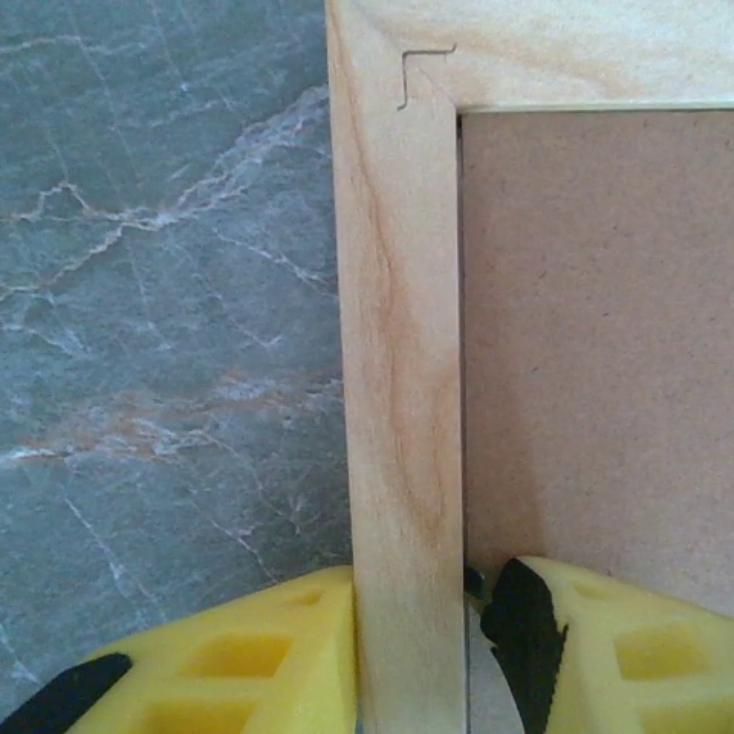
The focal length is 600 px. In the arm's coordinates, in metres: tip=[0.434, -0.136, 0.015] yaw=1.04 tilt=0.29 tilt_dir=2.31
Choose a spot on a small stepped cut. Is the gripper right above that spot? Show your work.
Small stepped cut: at (404, 71)
Where the gripper would land: (449, 591)
Error right in the picture ≈ -0.005 m
Error up in the picture ≈ 0.074 m
Picture right, in the arm's axes = (cos(yaw), sin(yaw)) = (cos(1.04), sin(1.04)) = (0.506, 0.862)
Picture up, in the arm's axes = (-sin(yaw), cos(yaw)) = (-0.862, 0.506)
Move = error right × picture right + error up × picture up = -0.005 × (0.506, 0.862) + 0.074 × (-0.862, 0.506) = (-0.066, 0.033) m
New position = tip + move = (0.434, -0.136) + (-0.066, 0.033) = (0.368, -0.103) m
Distance to move = √((-0.066)² + 0.033²) = 0.074 m
Lined up (within 0.02 m)? 0.074 ≥ 0.02, so no
